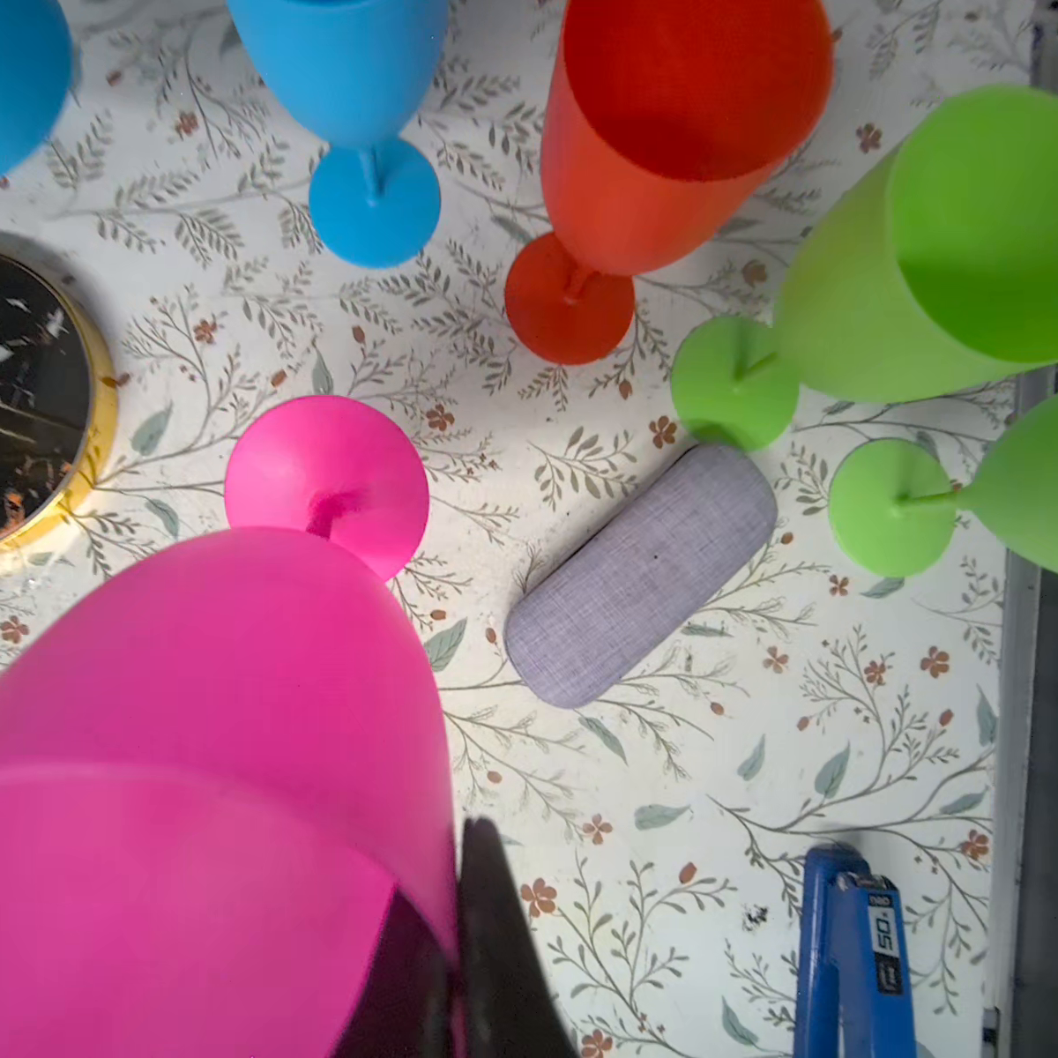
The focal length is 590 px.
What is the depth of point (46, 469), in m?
0.304
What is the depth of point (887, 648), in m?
0.337
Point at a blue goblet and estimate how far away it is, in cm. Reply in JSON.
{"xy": [344, 56], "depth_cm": 19.1}
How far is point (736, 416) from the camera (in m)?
0.339
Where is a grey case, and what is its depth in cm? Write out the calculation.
Position in the image: (674, 545)
Opposite edges: (524, 681), (759, 471)
Size in the image = sqrt((759 - 524)^2 + (681 - 471)^2) = 315 px
True size: about 15.8 cm
Depth = focal length * true size / size in the image = 590 * 15.8 / 315 = 29.6 cm
